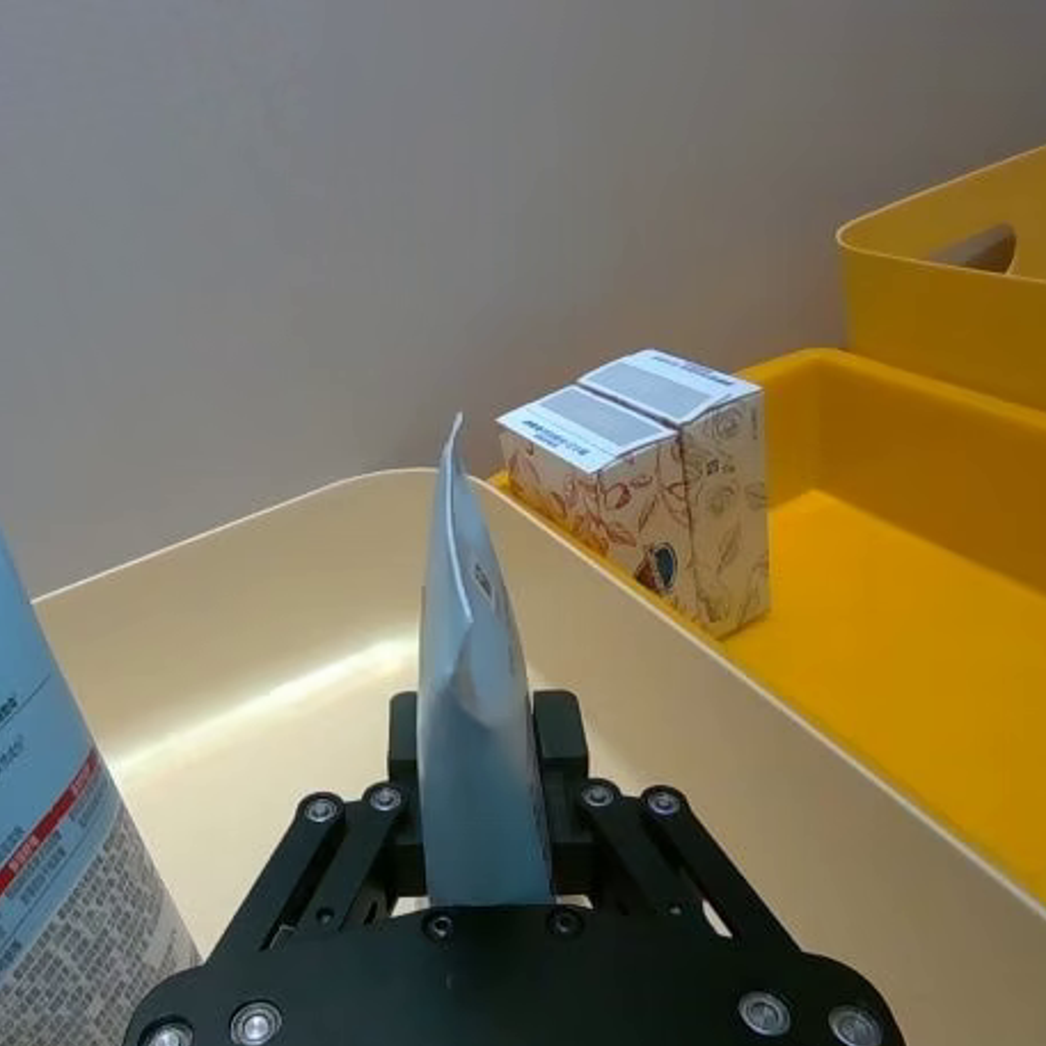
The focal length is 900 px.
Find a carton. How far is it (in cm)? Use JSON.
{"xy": [715, 410], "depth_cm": 29.8}
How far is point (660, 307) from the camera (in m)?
0.393
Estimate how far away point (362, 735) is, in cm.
35.2
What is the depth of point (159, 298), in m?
0.310
